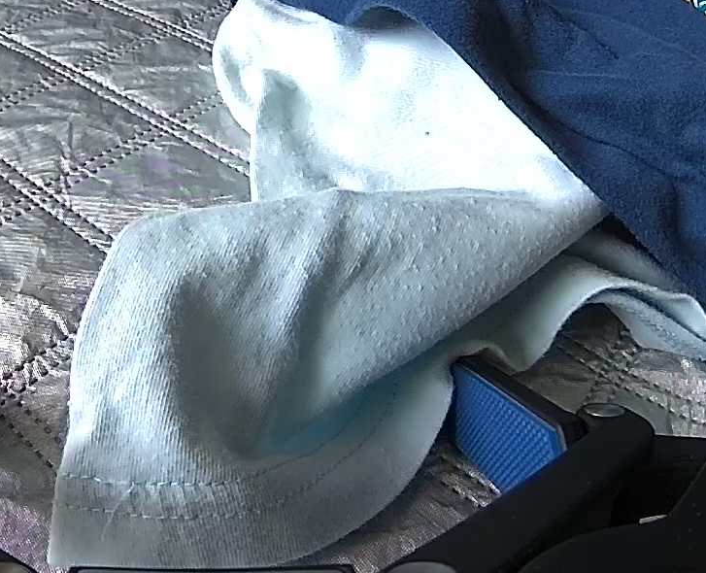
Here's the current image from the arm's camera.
**Say how far the point at 532,28 is from the point at 705,219. Measure in mm.**
69mm or so.

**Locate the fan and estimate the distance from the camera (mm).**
There isn't a fan in this view.

**Given 70mm, is the pale blue knit shirt seen at 293,306 nearer the camera than that? Write 1 for yes and 0 for no.**
0

**What is the distance between the camera and the navy fleece garment seen at 700,129, in mm?**
It's about 152mm away.

